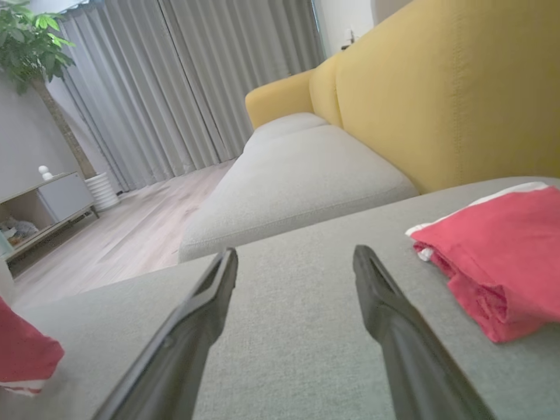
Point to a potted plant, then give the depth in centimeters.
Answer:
(22, 41), 252 cm
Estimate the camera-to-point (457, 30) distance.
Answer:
47 cm
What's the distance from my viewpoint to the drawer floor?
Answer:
no drawer floor in view
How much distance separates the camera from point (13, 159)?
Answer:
256 cm
